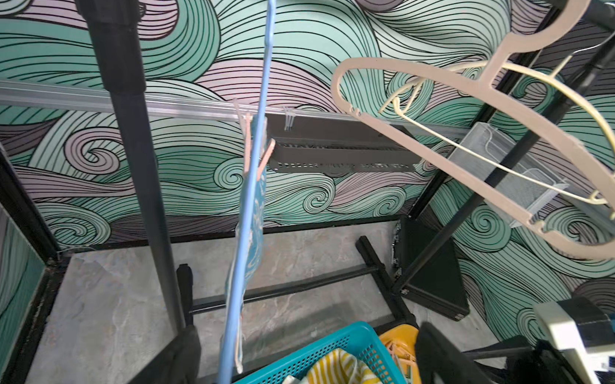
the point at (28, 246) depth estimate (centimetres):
56.4
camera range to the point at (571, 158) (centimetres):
26.5
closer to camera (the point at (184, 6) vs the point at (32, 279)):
point at (184, 6)
